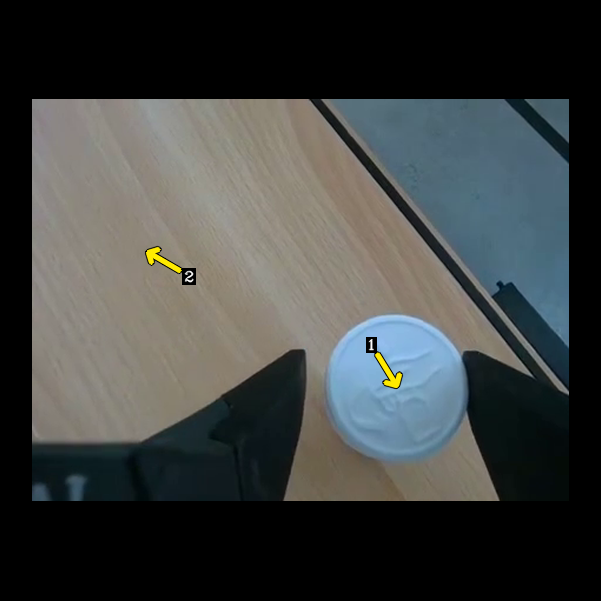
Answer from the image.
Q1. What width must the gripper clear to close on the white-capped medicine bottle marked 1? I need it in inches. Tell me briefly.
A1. The white-capped medicine bottle marked 1: about 1.4 inches.

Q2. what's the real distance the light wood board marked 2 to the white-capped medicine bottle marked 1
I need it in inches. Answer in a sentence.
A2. I get 5.7 inches.

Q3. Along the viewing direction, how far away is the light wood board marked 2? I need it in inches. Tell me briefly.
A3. 7.1 inches from the camera.

